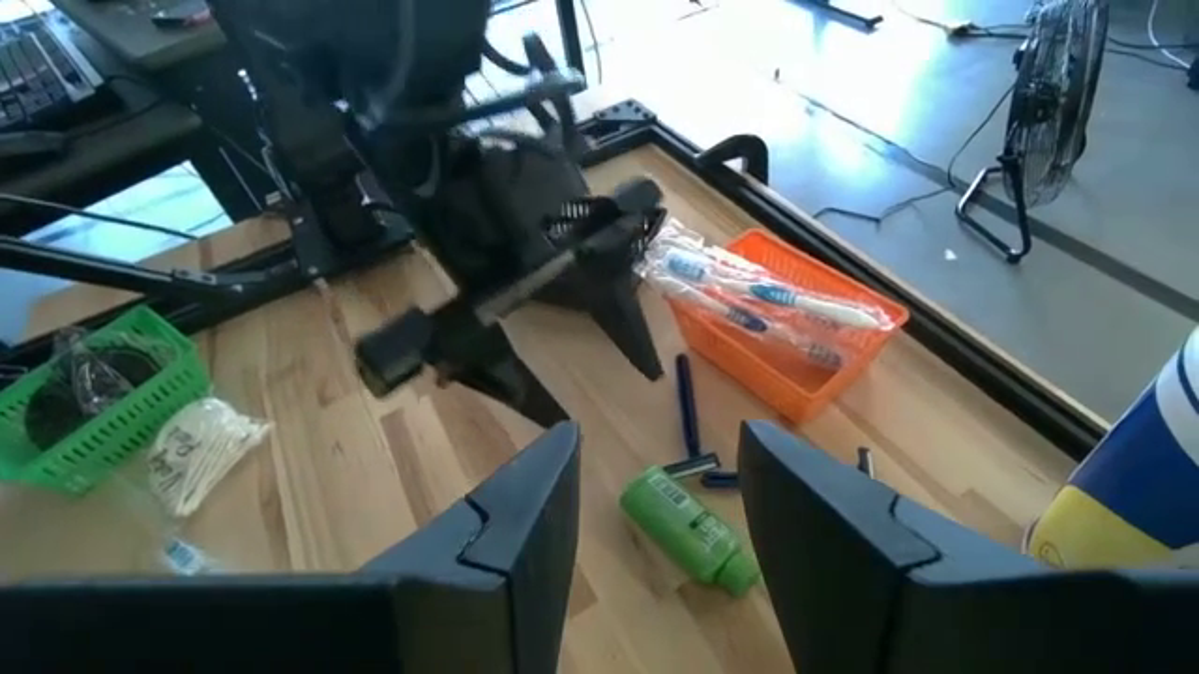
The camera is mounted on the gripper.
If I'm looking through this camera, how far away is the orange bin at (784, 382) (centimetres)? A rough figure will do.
42 centimetres
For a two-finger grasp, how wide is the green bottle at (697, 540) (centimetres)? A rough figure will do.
4 centimetres
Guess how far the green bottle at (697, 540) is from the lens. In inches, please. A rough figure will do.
15 inches
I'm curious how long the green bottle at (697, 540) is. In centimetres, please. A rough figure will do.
10 centimetres
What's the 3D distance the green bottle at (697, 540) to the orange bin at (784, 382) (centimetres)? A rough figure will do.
12 centimetres
